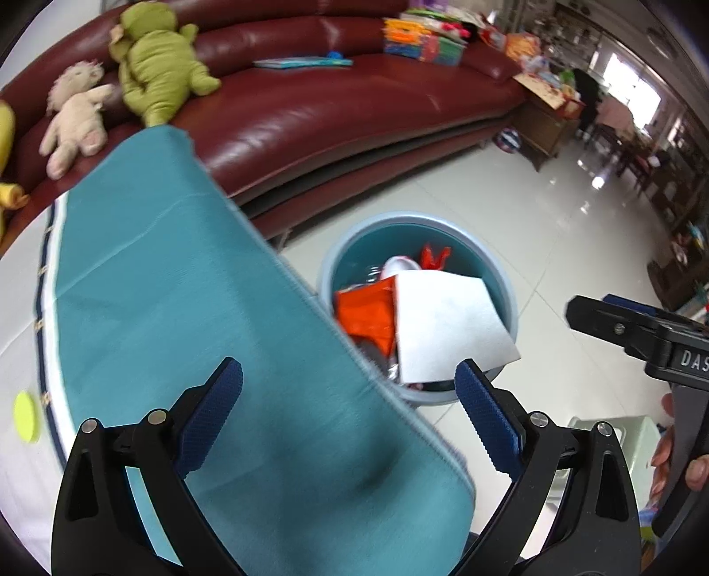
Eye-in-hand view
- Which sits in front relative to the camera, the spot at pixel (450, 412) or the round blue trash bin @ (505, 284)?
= round blue trash bin @ (505, 284)
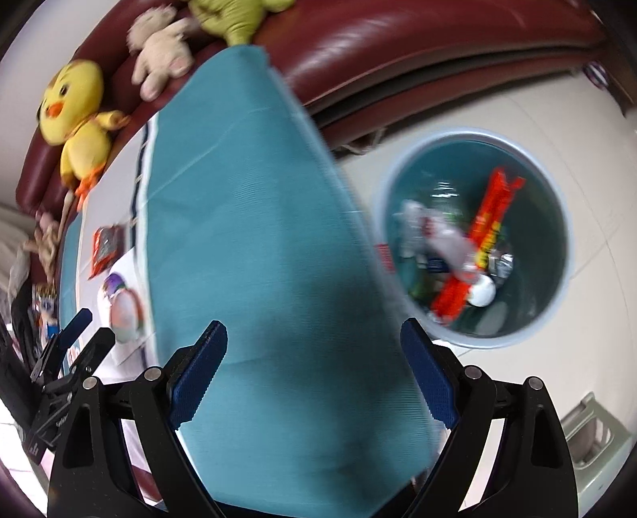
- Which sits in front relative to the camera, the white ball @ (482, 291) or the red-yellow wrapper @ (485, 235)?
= red-yellow wrapper
